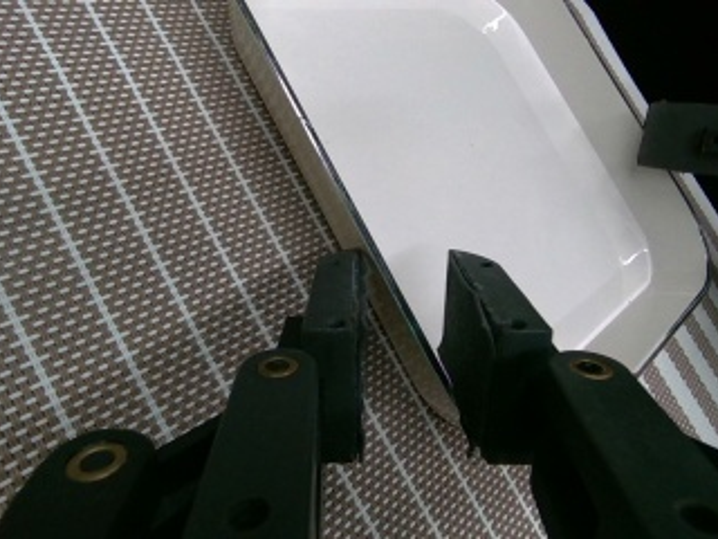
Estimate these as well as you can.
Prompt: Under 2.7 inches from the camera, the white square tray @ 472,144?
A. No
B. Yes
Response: A

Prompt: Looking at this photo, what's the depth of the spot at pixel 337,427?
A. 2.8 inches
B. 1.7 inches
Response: A

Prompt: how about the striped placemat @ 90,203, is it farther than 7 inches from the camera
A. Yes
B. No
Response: B

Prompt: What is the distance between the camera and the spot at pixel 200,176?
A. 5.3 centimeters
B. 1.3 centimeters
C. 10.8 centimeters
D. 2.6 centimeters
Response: C

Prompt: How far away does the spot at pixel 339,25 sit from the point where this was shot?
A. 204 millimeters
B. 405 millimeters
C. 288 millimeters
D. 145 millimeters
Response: D

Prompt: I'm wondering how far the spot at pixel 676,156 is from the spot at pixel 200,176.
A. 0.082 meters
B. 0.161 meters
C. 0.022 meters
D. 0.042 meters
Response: B

